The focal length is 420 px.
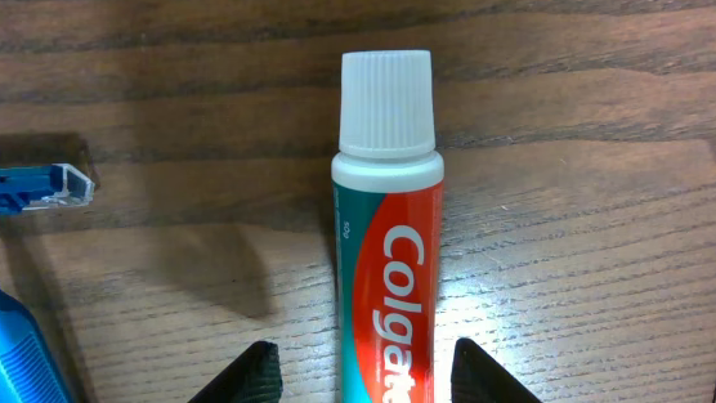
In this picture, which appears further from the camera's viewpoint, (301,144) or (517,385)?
(301,144)

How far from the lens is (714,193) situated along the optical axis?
3.94 inches

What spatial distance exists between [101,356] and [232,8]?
92 millimetres

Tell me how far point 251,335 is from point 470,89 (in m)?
0.080

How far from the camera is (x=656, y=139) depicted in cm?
9.6

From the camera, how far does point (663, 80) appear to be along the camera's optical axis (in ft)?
0.300

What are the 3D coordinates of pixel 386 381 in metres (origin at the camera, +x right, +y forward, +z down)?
(0.006, 0.088, 0.039)

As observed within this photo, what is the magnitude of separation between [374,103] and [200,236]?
0.173 feet

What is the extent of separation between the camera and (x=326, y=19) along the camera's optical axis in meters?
0.085

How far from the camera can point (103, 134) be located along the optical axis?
3.52 inches

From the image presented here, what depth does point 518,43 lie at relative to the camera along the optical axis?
0.288ft

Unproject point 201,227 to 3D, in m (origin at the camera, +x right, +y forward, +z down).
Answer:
(-0.036, 0.097, 0.006)

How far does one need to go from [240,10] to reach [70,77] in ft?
0.125

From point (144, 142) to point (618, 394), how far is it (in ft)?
0.468

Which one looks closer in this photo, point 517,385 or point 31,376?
point 517,385

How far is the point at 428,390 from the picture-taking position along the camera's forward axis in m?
0.092

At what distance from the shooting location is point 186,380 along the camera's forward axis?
0.363ft

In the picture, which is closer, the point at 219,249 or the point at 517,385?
the point at 517,385

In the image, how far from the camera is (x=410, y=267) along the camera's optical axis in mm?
79

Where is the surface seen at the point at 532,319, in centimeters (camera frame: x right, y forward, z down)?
(4.6, 10.9, 3.1)

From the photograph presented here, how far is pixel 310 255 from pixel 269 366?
0.087 ft
